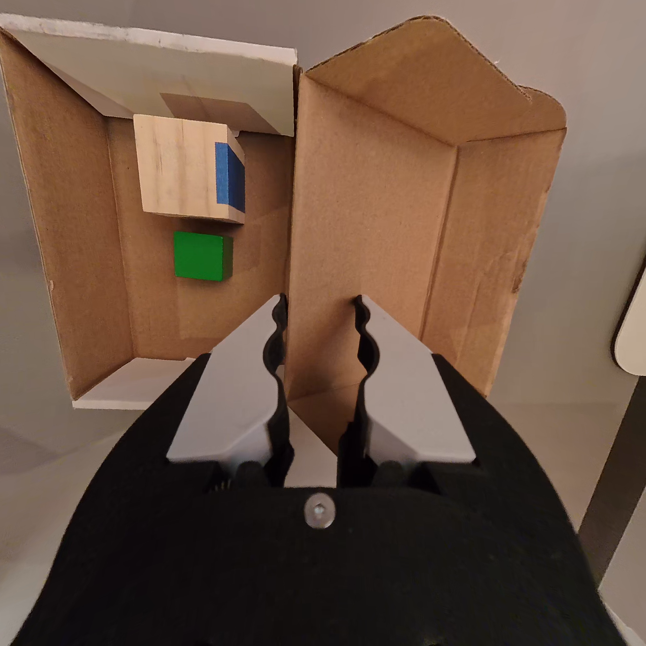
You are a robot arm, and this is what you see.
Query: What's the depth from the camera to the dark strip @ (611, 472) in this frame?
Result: 237 millimetres.
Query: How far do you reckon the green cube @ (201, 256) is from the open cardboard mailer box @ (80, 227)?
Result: 55 millimetres.
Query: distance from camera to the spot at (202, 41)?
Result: 99 millimetres.
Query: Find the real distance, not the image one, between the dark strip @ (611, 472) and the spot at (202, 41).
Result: 402 millimetres.
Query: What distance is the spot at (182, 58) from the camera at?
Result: 102 millimetres.
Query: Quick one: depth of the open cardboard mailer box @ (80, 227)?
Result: 131 millimetres.
